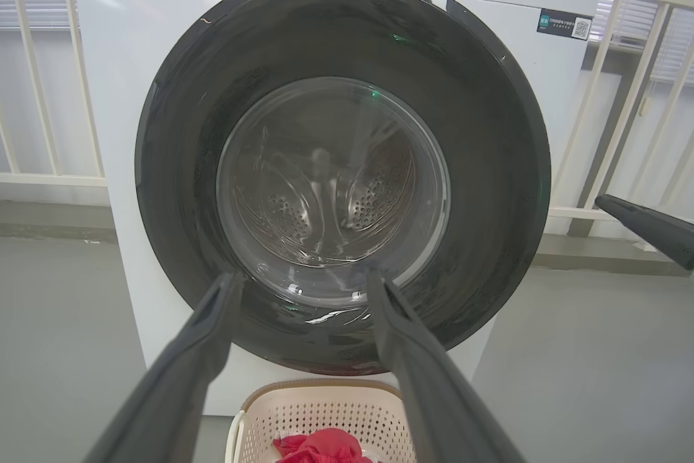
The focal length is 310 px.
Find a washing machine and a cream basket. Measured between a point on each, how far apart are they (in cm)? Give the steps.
Washing machine: at (329, 130), depth ≈ 41.8 cm
Cream basket: at (297, 407), depth ≈ 57.9 cm
Gap across the image ≈ 45.4 cm
Depth gap = 57.9 - 41.8 = 16.1 cm
Total distance = sqrt(gap across the image^2 + depth gap^2) = sqrt(45.4^2 + 16.1^2) = 48.2 cm
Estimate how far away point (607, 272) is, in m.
1.391
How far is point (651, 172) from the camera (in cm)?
141.7
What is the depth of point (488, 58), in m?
0.315
